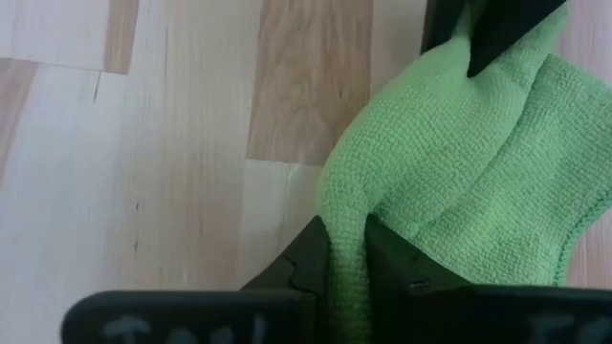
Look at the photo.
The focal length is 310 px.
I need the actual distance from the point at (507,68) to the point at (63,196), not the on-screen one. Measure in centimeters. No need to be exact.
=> 15 centimeters
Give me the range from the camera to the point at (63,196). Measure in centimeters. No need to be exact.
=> 9 centimeters
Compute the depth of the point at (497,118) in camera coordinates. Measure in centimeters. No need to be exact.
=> 11 centimeters
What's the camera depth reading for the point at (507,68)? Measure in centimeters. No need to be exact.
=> 11 centimeters
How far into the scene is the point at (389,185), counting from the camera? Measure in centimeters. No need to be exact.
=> 10 centimeters
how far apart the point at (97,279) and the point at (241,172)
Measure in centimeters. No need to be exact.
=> 5 centimeters
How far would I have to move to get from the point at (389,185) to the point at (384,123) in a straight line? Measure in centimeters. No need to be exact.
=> 2 centimeters
